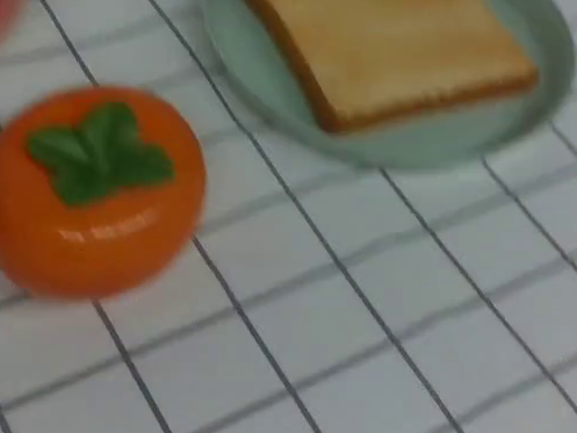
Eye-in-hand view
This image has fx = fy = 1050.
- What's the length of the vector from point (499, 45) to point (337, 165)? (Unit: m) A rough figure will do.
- 0.11 m
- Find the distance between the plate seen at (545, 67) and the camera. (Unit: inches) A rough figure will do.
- 21 in
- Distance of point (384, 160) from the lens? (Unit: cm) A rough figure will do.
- 46 cm
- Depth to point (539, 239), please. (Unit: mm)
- 476 mm
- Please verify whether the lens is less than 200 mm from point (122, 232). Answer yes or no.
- no
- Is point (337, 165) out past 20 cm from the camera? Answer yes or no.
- yes
